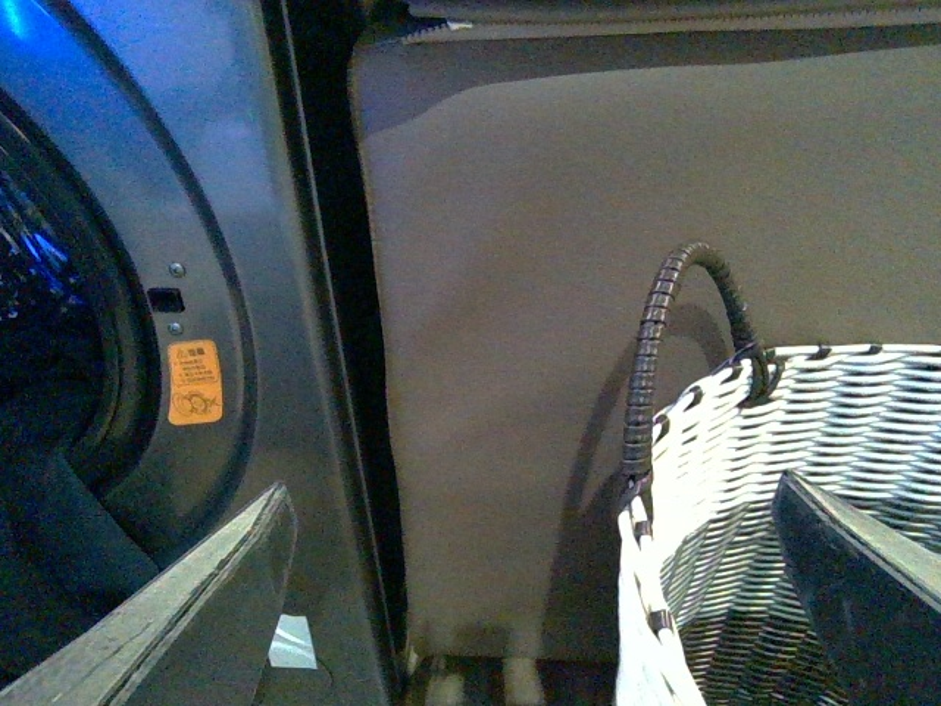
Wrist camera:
**Tell me the distance from the viewpoint to the white woven basket @ x=824, y=427. (Unit: cm)**
Approximately 35.7 centimetres.

**Give the lateral move that would center the gripper on the white woven basket @ x=824, y=427. (Unit: cm)**
Right: 20.8 centimetres.

